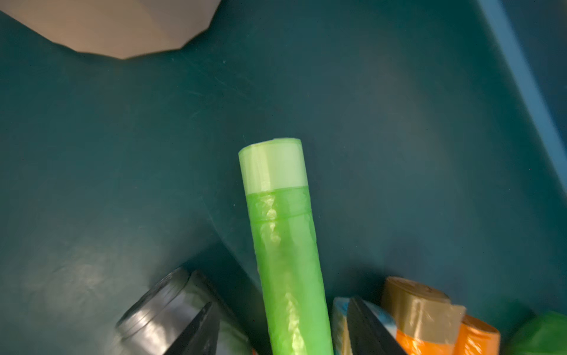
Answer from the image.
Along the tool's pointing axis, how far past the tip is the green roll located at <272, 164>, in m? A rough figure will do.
Around 0.05 meters forward.
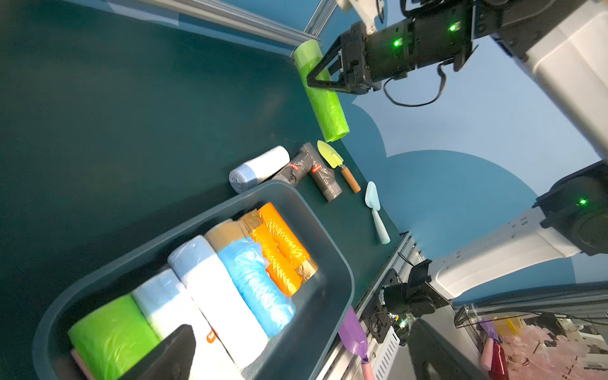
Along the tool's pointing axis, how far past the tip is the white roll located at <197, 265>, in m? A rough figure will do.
Around 0.12 meters forward.
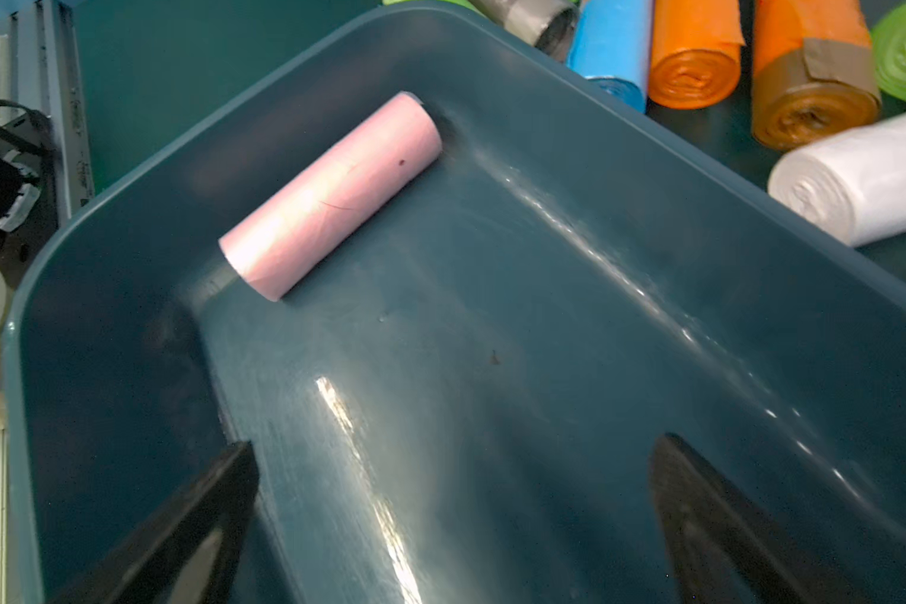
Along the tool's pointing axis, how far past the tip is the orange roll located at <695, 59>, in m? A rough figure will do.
Around 0.18 meters forward.
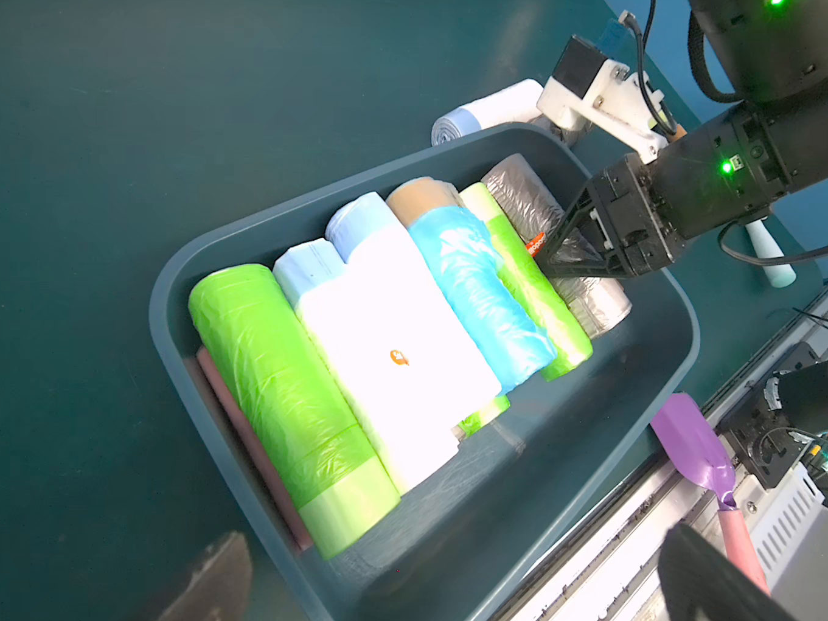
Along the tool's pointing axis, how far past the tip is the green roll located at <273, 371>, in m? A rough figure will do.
Around 0.10 meters forward.
